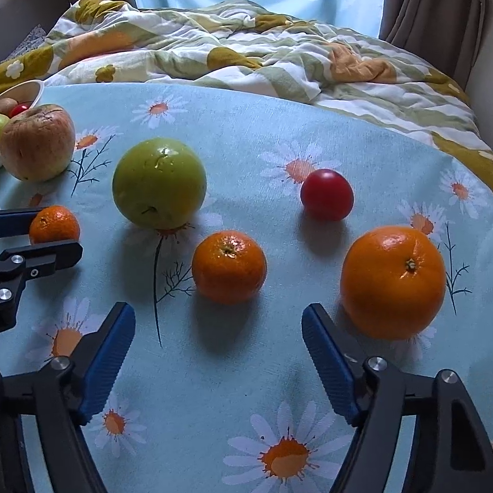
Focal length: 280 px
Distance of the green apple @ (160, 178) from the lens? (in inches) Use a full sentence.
The depth at the green apple @ (160, 178) is 5.2 in.
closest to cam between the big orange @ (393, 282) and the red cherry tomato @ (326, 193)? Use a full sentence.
Between the big orange @ (393, 282) and the red cherry tomato @ (326, 193), the lens is nearest to the big orange.
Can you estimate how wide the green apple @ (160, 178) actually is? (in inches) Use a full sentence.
To grasp the green apple @ (160, 178), the gripper must open about 2.0 in.
